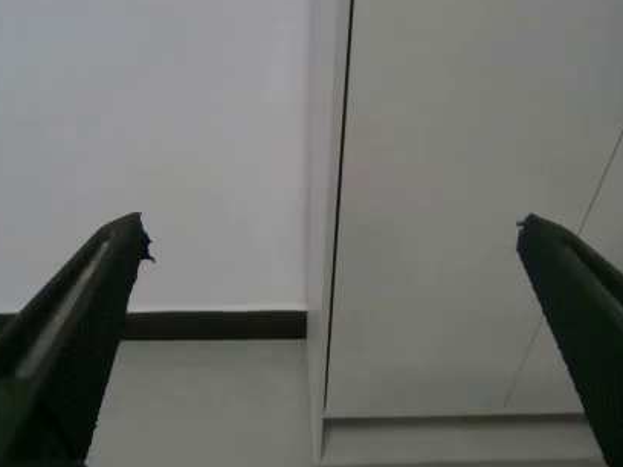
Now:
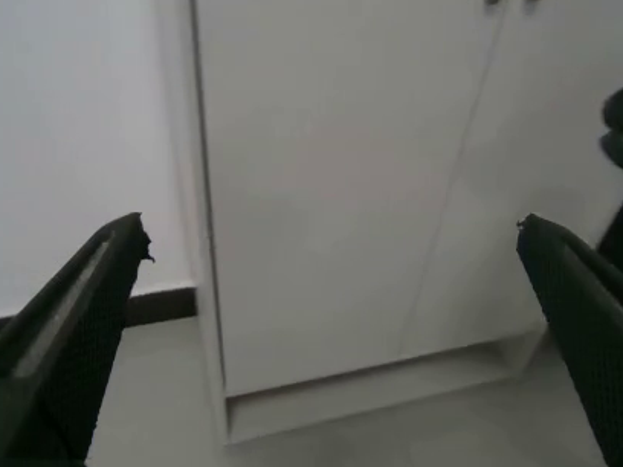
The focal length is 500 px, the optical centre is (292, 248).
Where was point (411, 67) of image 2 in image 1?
[549, 119]
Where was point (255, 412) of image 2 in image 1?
[350, 439]
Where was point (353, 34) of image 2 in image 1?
[497, 85]
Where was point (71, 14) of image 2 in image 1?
[244, 58]
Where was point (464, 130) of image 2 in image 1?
[599, 183]
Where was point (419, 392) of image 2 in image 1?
[521, 455]
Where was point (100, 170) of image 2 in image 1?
[244, 191]
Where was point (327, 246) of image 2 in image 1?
[446, 280]
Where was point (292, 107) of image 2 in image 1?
[431, 146]
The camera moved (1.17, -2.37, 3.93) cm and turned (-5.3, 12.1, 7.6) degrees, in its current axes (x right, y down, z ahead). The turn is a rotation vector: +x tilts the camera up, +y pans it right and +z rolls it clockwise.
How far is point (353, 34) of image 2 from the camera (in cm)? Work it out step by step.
Match in image 1: (497, 85)
Lens distortion: small
Without the rotation = (497, 85) rotated by (5.3, -12.1, -7.6) degrees = (362, 24)
Parallax in y = 24 - 34 = -10 px
Pixels from centre = 24 - 248 = -224 px
Depth = (focal length · move down - pixels from centre · move ahead) / parallax = (500 · (-2.37) - (-224) · 3.93) / (-10) = (-1185 - (-880.32)) / (-10) = -304.68 / (-10) = 30.5 cm
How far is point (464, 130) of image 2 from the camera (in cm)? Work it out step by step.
Match in image 1: (599, 183)
Lens distortion: small
Without the rotation = (599, 183) rotated by (5.3, -12.1, -7.6) degrees = (460, 113)
Parallax in y = 113 - 130 = -17 px
Pixels from centre = 113 - 248 = -135 px
Depth = (focal length · move down - pixels from centre · move ahead) / parallax = (500 · (-2.37) - (-135) · 3.93) / (-17) = (-1185 - (-530.55)) / (-17) = -654.45 / (-17) = 38.5 cm
